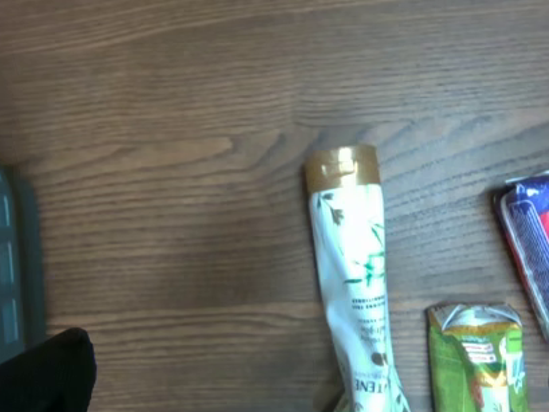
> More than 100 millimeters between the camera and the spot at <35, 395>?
no
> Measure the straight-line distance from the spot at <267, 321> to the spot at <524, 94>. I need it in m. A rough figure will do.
Approximately 0.24 meters.
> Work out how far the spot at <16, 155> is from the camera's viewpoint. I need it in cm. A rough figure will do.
Approximately 35 centimeters.
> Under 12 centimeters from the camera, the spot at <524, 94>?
no
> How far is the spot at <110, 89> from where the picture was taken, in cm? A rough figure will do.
I'd estimate 34 centimeters.
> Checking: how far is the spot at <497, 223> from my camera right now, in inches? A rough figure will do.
It's 11 inches away.
